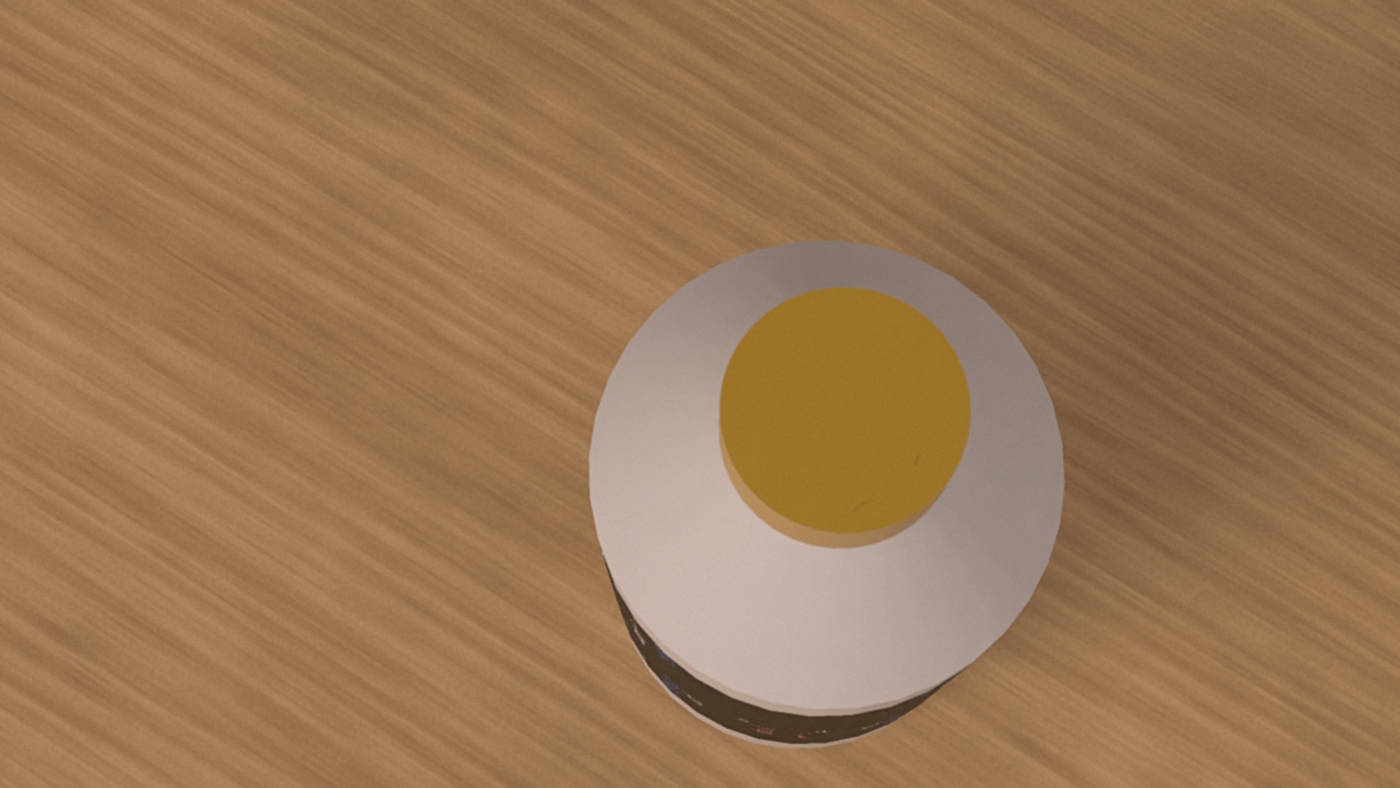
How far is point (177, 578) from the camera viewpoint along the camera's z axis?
41.2 centimetres

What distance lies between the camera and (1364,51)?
432 millimetres

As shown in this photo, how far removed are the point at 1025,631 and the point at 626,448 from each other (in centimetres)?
12.5

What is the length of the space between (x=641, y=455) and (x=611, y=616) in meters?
0.108

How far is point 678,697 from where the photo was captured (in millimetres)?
392

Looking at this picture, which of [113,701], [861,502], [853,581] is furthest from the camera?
[113,701]

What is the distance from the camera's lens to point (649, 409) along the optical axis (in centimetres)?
30.9

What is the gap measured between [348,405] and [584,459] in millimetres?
44

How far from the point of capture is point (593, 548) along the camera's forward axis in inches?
16.27

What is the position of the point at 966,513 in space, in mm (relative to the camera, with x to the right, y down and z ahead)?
(34, 15, 298)

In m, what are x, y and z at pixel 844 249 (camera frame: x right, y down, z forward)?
(0.020, -0.020, 0.322)

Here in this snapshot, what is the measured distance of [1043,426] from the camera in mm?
315

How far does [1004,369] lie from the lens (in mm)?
312

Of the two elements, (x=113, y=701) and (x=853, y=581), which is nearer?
(x=853, y=581)

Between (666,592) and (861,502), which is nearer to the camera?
(861,502)

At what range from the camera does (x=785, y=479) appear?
0.902 ft

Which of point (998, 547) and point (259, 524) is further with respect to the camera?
point (259, 524)

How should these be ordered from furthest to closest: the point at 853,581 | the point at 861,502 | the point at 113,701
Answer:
the point at 113,701 → the point at 853,581 → the point at 861,502

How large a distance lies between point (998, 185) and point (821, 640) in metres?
0.149

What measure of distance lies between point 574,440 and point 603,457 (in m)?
0.102

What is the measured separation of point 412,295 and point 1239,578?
157 mm

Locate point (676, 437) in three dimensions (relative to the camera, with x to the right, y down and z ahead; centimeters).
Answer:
(-0.3, 0.6, 30.2)

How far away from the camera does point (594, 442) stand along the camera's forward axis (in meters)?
0.318
